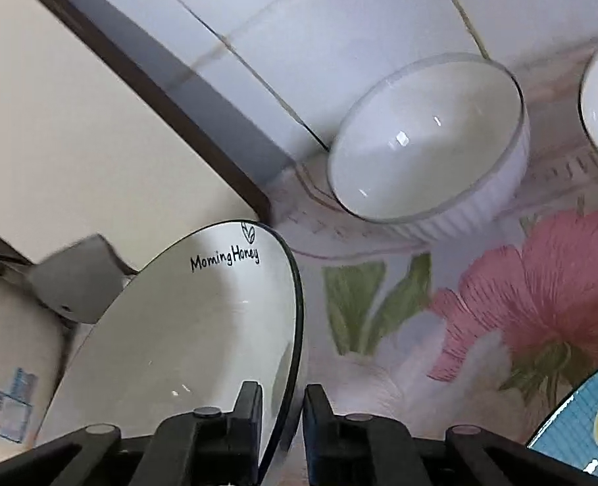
1. Please report the distance between the lens and point column 418, row 312. Roughly is fine.
11 inches.
2. Is distance camera to point column 381, row 191 smaller than 20 inches? (Y/N)
Y.
3. what's the real distance point column 239, row 77 to point column 460, row 269
Roughly is fine.
8 inches.
